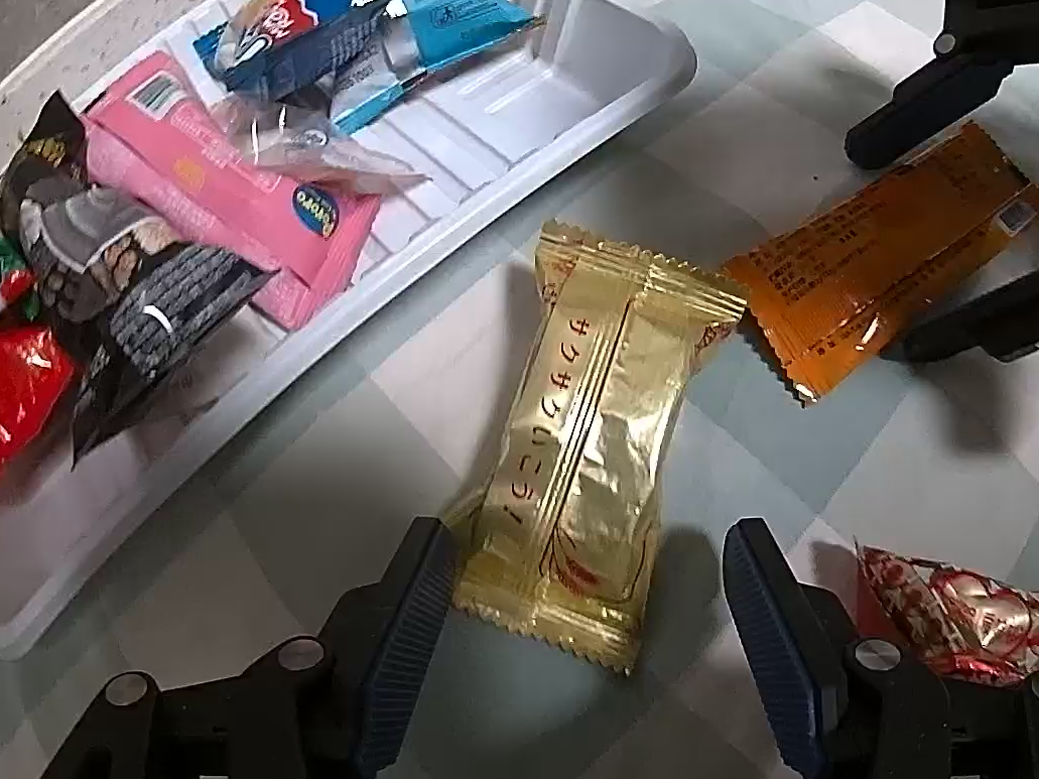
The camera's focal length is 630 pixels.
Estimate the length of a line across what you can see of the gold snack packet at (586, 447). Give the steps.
Real size ≈ 8.9 cm
Edges: (528, 635), (648, 252)
Apparent size = √((648 − 528)² + (635 − 252)²) = 401 px
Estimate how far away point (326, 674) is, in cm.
7.3
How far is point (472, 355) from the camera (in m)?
0.158
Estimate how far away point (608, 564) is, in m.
0.125
